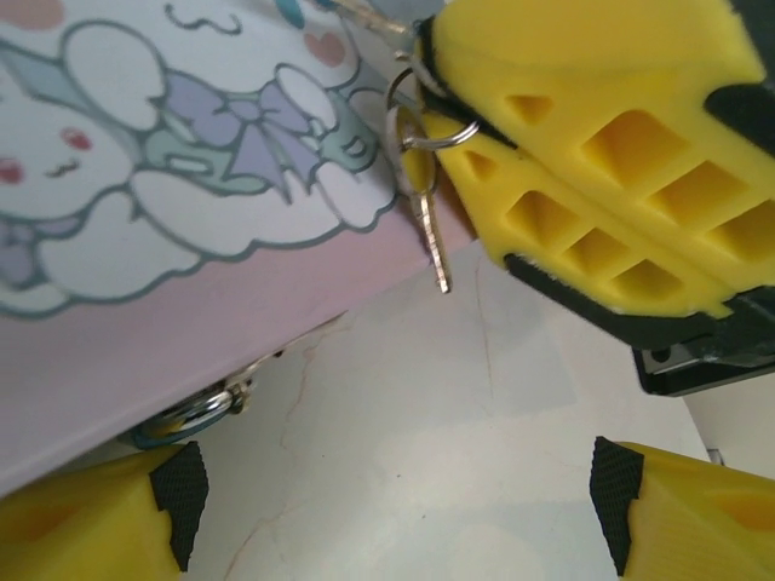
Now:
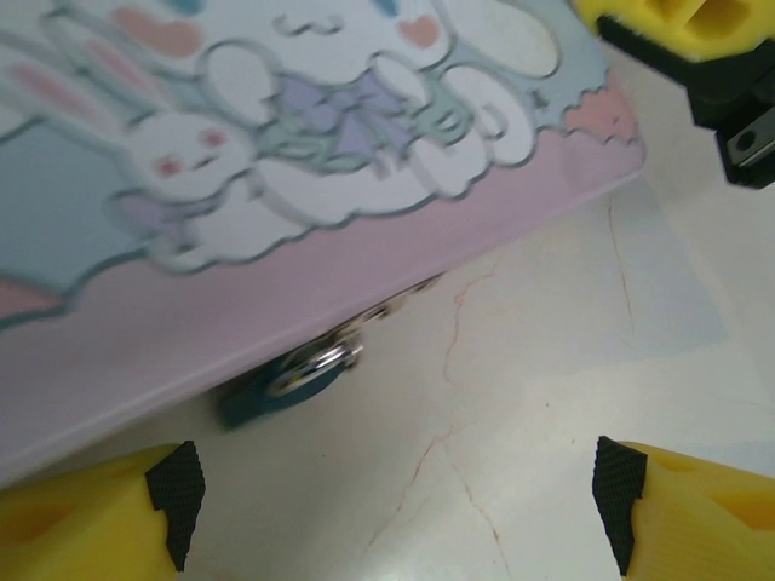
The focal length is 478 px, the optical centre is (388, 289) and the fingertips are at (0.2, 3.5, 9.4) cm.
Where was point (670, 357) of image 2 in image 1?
[524, 421]
